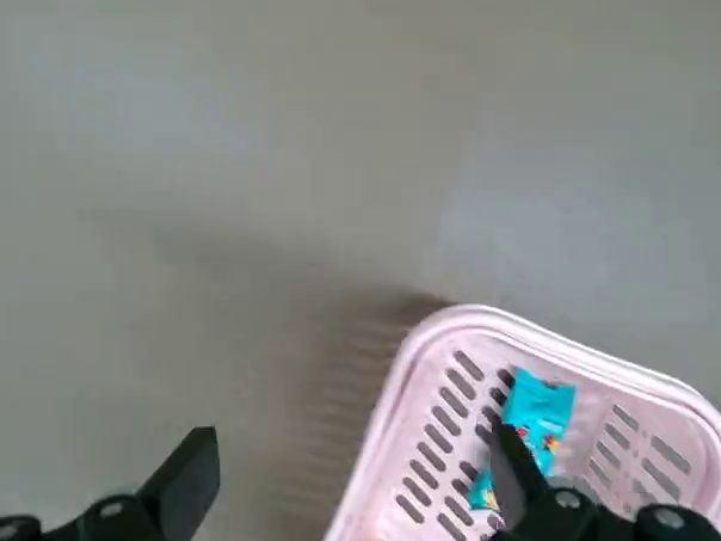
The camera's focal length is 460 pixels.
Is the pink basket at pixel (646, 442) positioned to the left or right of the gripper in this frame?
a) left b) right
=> b) right
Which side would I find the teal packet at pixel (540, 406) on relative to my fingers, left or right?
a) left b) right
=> b) right
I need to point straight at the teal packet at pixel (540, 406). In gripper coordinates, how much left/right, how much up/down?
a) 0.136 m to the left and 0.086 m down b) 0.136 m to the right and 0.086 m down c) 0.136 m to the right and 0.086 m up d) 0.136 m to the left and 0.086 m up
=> b) 0.136 m to the right and 0.086 m down
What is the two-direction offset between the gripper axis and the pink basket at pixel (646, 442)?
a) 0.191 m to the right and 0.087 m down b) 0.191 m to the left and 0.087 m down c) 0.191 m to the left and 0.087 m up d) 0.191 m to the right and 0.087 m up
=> a) 0.191 m to the right and 0.087 m down
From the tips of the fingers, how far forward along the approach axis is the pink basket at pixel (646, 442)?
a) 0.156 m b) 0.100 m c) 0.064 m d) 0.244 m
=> a) 0.156 m
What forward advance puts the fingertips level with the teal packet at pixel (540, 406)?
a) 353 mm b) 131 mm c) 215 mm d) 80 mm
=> c) 215 mm
